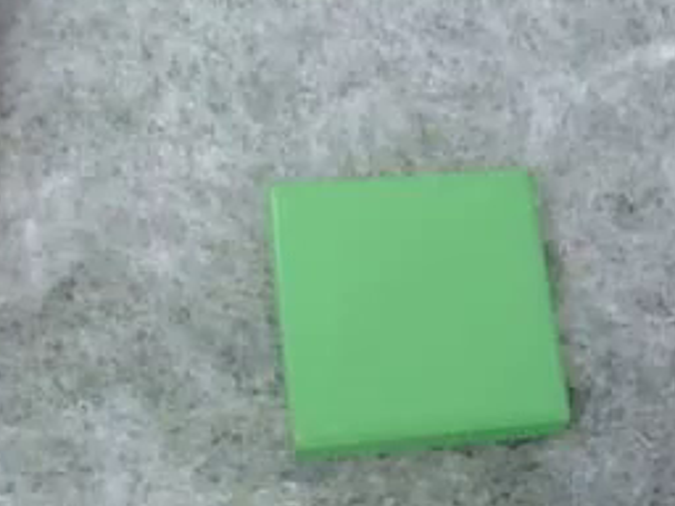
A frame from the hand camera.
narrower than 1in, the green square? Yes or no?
no
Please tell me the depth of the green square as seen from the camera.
approximately 6.1in
